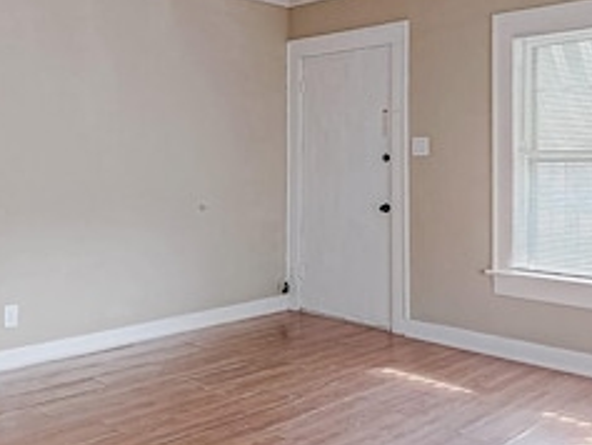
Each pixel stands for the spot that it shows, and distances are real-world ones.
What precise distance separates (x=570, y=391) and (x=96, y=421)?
7.96 feet

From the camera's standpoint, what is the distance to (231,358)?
439 centimetres

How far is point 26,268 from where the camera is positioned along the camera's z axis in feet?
13.9

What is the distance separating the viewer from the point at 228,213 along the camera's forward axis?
529 cm

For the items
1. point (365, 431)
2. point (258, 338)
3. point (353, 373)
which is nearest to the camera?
point (365, 431)

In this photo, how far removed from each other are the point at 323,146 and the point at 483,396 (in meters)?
2.42

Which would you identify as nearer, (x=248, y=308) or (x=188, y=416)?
(x=188, y=416)

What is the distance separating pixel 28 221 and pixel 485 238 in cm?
285

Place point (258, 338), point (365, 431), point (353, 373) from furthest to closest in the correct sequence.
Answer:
point (258, 338) > point (353, 373) > point (365, 431)

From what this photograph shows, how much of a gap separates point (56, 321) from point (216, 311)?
47.4 inches

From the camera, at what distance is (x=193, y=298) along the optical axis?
5088 mm

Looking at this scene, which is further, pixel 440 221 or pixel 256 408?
pixel 440 221

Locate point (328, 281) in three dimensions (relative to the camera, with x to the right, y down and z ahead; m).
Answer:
(0.27, 0.44, 5.44)

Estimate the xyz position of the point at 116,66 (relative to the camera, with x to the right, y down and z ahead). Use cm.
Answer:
(-119, -106, 453)

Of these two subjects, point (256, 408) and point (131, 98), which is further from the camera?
point (131, 98)

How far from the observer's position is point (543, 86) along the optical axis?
13.5 feet

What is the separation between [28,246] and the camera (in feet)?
13.9

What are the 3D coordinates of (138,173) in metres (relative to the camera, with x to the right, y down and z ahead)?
(-1.07, -0.35, 4.73)

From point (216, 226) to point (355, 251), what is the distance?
1071 millimetres

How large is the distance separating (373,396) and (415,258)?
1.39m

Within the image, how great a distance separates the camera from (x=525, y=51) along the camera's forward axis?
13.6ft

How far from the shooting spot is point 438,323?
4729 millimetres

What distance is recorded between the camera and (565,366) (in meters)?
4.06
